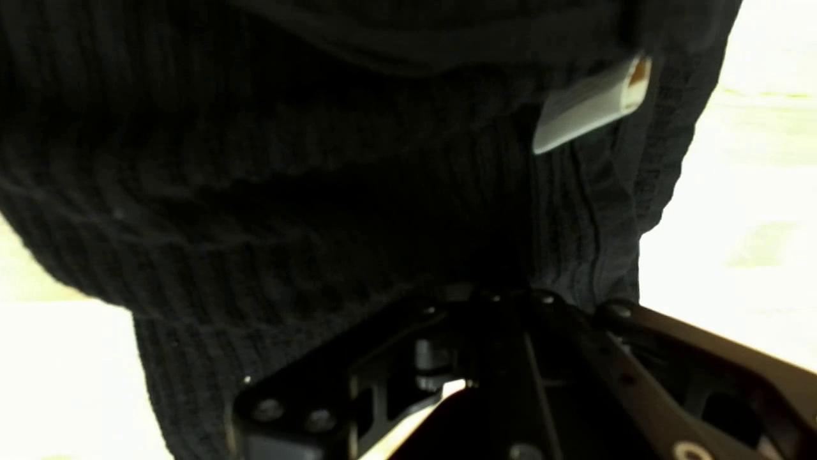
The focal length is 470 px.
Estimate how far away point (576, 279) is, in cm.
15.4
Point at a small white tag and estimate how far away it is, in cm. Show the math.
Position in the image: (605, 103)
Edges: (581, 81), (601, 126)
Span in the image = sqrt((601 - 581)^2 + (126 - 81)^2) = 49 px
Physical span ≈ 1.4 cm
Depth = focal length * physical span / span in the image = 470 * 1.4 / 49 = 13.4 cm
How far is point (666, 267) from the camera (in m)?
0.231
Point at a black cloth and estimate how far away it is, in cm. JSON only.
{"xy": [313, 152], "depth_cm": 11.2}
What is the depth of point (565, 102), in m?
0.132
